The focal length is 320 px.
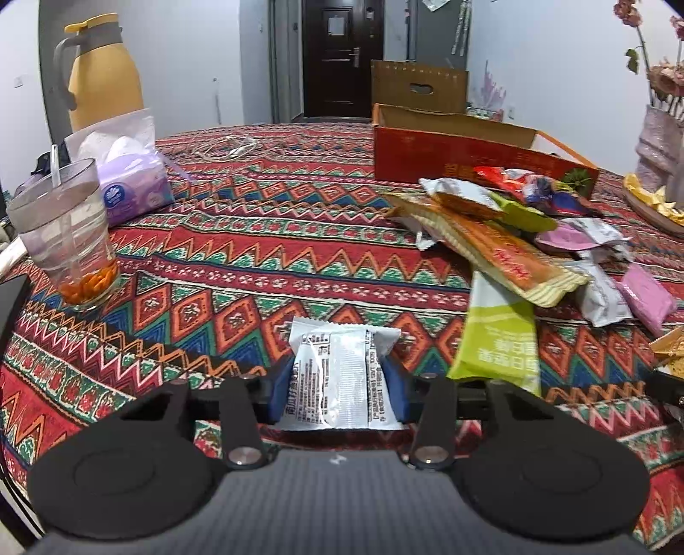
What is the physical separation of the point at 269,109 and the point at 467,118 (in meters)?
3.21

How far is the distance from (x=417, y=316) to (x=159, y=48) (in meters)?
3.28

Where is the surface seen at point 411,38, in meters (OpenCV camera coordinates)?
(0.664, -2.273, 2.249)

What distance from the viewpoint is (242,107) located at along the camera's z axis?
2394 millimetres

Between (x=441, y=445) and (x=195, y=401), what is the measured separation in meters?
0.07

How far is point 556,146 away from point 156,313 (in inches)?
24.32

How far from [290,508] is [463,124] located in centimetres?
62.6

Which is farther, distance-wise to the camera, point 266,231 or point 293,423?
point 266,231

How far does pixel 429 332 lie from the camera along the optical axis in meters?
0.20

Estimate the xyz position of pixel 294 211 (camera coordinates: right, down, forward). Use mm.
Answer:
(-46, -74, 318)

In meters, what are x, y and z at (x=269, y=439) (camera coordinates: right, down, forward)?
(-0.034, 0.074, 0.139)

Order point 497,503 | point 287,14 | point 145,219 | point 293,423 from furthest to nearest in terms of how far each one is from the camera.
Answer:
point 287,14, point 145,219, point 293,423, point 497,503

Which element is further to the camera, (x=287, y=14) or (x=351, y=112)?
(x=351, y=112)

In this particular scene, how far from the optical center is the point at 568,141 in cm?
103.1

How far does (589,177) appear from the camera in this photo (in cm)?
32.8

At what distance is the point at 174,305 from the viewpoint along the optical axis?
20.9 cm

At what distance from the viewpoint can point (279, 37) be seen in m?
2.95

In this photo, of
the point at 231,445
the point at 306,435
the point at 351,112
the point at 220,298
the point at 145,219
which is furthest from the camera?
the point at 351,112

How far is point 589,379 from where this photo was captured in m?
0.16

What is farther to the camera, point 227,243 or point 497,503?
point 227,243

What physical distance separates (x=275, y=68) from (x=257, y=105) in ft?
2.60

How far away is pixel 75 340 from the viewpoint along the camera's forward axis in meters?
0.18

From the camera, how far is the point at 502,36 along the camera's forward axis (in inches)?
57.71
